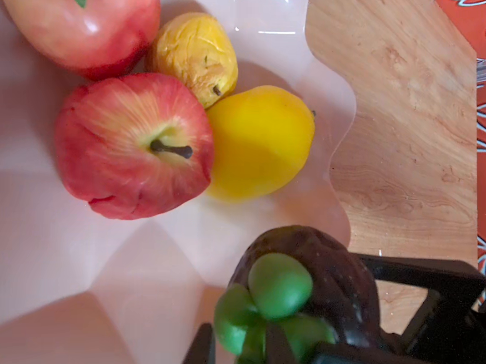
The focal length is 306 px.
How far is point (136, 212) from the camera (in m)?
0.135
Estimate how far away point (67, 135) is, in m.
0.124
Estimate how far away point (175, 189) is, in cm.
13.6
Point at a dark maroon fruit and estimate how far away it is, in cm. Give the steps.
Location: (337, 274)
Opposite edges: (314, 316), (349, 251)
Apparent size = √((349 - 314)² + (316 - 251)²) = 74 px
Physical size ≈ 2.8 cm
Depth = focal length × physical size / apparent size = 306 × 2.8 / 74 = 11.6 cm
